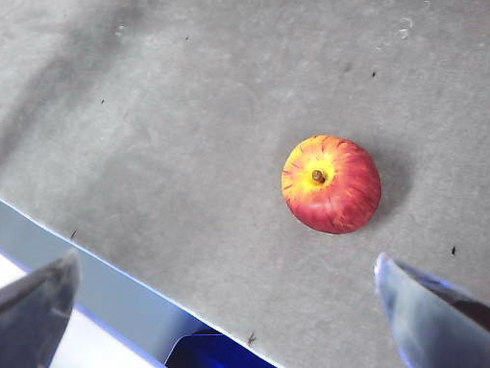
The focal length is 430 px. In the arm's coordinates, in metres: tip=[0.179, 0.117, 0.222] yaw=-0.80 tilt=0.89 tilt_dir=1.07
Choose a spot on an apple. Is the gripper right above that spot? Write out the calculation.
Apple: pixel (331, 187)
Spot straight below the gripper: (331, 345)
Gap right in the picture ≈ 0.019 m
Gap up in the picture ≈ 0.094 m
Picture right, in the arm's axes = (cos(yaw), sin(yaw)) = (cos(-0.80), sin(-0.80)) = (0.697, -0.717)
Picture up, in the arm's axes = (-sin(yaw), cos(yaw)) = (0.717, 0.697)
Move = gap right · picture right + gap up · picture up = 0.019 · (0.697, -0.717) + 0.094 · (0.717, 0.697) = (0.081, 0.052) m
New position = tip + move = (0.179, 0.117) + (0.081, 0.052) = (0.260, 0.169) m
Distance to move = √(0.081² + 0.052²) = 0.096 m
Lined up (within 0.02 m)? 0.096 ≥ 0.02, so no
